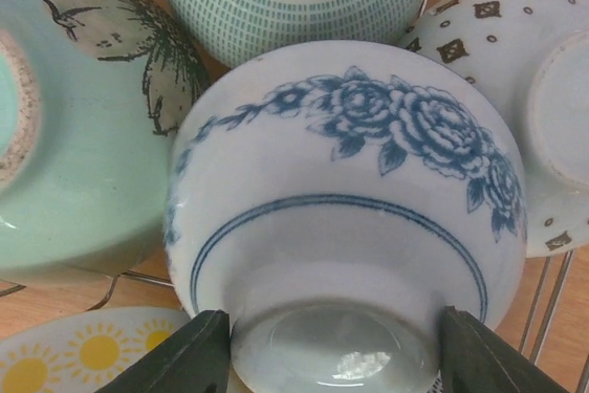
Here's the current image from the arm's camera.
The Euclidean distance from the gripper fingertips to the blue-flowered bowl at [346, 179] is 4 centimetres.
